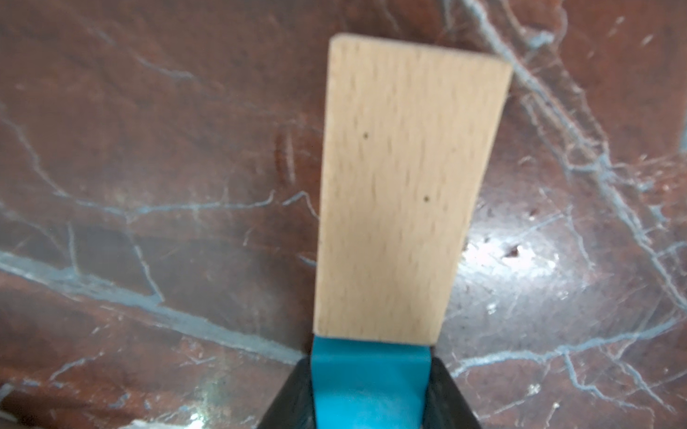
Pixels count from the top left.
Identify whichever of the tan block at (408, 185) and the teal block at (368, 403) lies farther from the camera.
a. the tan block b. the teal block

b

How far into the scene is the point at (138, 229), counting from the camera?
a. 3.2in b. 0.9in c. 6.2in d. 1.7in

a

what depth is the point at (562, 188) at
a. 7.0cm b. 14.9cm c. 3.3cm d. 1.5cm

a

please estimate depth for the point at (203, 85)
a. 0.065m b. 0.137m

a

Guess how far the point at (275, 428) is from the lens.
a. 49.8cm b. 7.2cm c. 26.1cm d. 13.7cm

b

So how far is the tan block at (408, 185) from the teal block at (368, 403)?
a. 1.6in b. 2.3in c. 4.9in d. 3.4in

b

